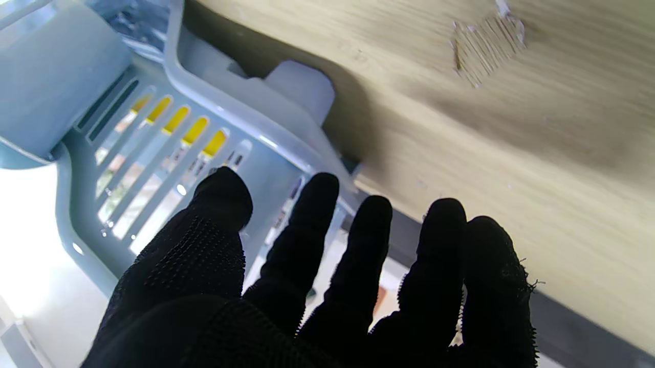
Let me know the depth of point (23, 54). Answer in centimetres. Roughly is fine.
18cm.

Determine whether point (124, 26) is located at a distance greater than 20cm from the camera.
Yes

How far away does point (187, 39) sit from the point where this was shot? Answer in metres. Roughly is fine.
I'd estimate 0.22m.

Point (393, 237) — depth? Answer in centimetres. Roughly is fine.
Roughly 55cm from the viewpoint.

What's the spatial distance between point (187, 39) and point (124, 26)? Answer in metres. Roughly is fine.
About 0.14m.

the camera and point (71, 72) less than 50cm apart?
Yes

